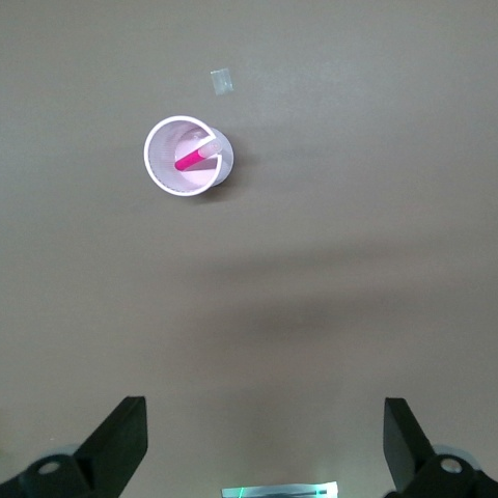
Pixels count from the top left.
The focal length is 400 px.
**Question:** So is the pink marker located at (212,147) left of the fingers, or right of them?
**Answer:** Left.

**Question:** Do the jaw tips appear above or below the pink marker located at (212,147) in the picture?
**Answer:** Below.

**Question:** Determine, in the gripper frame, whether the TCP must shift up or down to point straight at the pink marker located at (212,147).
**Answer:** Up.

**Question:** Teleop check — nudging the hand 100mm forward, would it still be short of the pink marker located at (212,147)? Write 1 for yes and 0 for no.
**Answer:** 1

